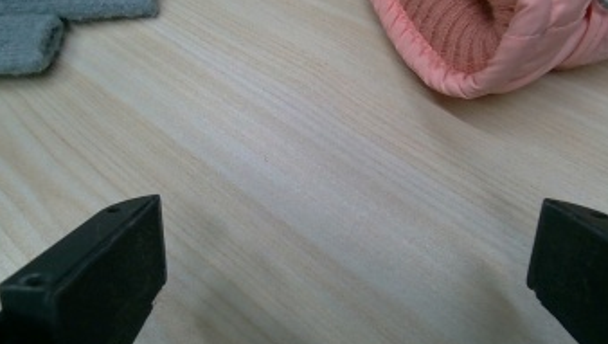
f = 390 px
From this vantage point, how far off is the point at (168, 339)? The point at (168, 339) lies at roughly 4.1 inches from the camera.
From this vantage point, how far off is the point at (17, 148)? The point at (17, 148) lies at roughly 5.3 inches from the camera.
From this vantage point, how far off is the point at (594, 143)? The point at (594, 143) lies at roughly 4.9 inches from the camera.
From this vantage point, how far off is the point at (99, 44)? The point at (99, 44) lies at roughly 6.1 inches from the camera.
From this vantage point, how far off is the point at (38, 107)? The point at (38, 107) lies at roughly 5.6 inches from the camera.
